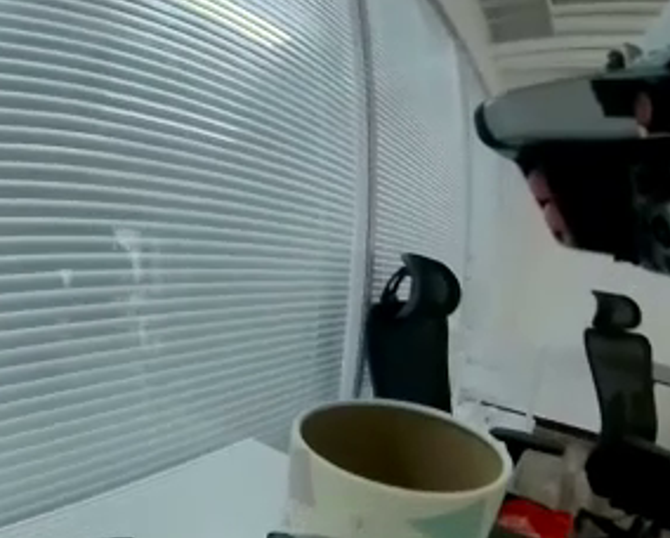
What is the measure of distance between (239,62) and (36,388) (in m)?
0.627

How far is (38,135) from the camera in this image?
1.089 feet

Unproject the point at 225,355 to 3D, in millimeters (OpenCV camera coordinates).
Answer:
(-184, 144, 581)

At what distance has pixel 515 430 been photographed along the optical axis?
1.078 m

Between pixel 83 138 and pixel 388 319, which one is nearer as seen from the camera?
pixel 83 138

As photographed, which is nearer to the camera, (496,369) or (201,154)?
(201,154)

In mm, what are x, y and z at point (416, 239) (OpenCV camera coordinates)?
(276, -103, 1302)

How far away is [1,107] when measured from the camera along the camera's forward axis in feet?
0.961

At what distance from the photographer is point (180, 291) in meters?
0.503

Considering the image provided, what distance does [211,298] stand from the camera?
0.554 m

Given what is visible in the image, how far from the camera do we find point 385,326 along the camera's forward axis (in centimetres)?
87.5

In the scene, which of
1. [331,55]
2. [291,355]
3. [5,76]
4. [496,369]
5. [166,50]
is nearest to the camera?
[5,76]

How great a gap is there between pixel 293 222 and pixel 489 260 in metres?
2.041

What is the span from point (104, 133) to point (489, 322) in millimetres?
2660

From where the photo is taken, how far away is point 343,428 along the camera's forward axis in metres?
0.320

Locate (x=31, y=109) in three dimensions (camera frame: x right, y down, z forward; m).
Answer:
(-0.329, -0.219, 0.325)

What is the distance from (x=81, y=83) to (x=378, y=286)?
858 millimetres

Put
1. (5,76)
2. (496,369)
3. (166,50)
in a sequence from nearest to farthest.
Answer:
1. (5,76)
2. (166,50)
3. (496,369)

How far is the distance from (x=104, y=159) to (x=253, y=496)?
0.512 metres

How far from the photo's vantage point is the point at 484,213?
2275 mm

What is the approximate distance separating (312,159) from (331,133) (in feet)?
0.360

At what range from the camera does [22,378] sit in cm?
29.0

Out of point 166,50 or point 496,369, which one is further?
point 496,369
